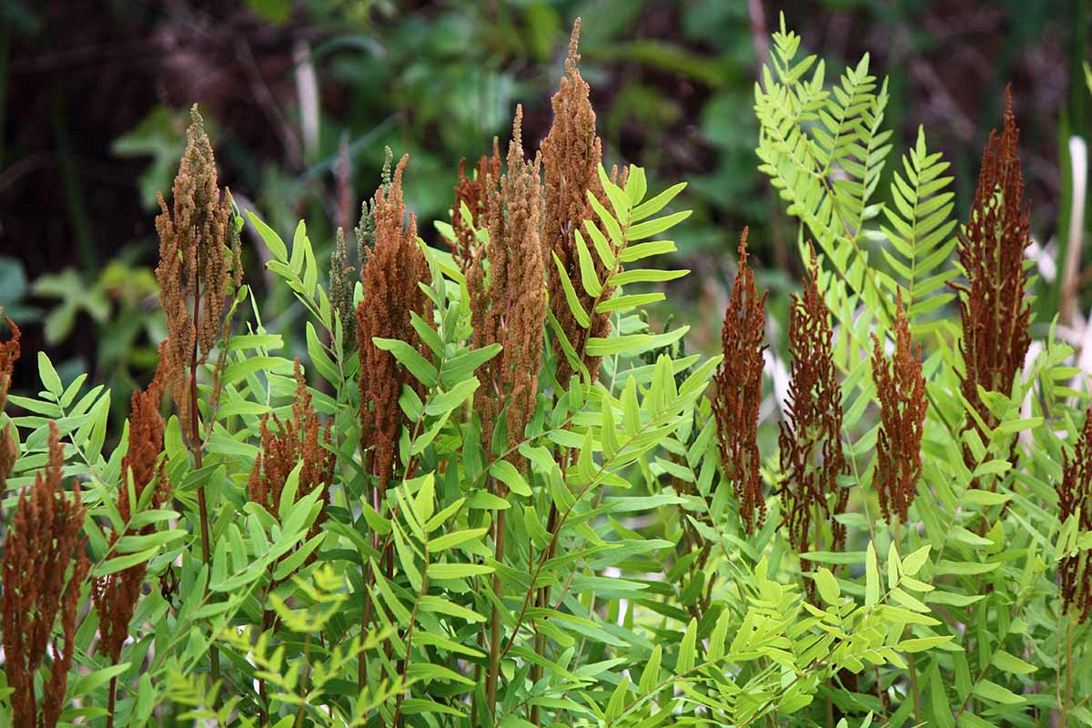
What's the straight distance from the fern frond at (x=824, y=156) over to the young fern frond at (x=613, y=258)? Roughly 0.29 m.
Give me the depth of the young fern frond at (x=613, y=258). Roughly 1.17 m from the viewpoint.
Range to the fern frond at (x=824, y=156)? It's roughly 1.38 m from the lens.
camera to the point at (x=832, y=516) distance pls The camera is 1.32 m from the point at (x=832, y=516).
